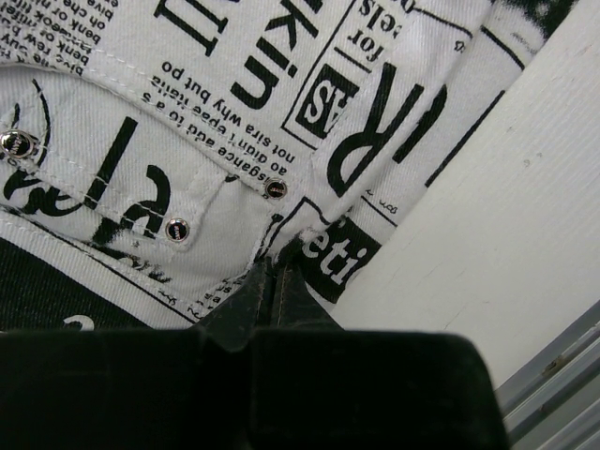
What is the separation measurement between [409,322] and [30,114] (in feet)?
0.549

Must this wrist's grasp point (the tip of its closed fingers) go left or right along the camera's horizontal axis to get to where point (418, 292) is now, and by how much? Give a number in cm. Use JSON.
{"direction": "right", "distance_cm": 6.0}

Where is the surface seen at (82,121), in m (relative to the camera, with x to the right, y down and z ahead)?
(-0.070, -0.036, 0.121)

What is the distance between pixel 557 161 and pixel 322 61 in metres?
0.100

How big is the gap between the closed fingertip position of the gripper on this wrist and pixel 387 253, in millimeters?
45

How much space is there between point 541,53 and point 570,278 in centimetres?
9.7

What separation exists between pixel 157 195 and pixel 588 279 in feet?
0.606

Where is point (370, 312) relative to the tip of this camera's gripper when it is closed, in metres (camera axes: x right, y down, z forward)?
(0.040, 0.021, 0.014)

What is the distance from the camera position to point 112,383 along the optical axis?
1.23 inches

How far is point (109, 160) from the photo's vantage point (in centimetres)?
12.6

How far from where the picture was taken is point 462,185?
0.471 ft

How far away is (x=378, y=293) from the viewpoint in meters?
0.160

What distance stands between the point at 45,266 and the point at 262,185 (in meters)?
0.086

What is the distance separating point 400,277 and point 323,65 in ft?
0.298

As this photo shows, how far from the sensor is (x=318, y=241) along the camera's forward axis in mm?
144

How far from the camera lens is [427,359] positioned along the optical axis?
0.106 ft

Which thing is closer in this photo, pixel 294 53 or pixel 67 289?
pixel 294 53

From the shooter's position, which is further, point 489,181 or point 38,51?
point 489,181

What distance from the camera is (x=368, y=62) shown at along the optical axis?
0.396 feet

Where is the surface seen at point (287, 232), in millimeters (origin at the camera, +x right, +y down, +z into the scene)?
(-2, 2, 138)

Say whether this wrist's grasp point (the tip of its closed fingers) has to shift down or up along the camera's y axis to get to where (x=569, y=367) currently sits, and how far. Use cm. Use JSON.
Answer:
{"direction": "down", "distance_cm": 5.2}

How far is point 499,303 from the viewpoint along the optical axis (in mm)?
164

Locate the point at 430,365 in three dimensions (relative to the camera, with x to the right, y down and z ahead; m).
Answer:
(0.012, 0.012, 0.032)

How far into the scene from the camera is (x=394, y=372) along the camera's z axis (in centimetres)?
3.2
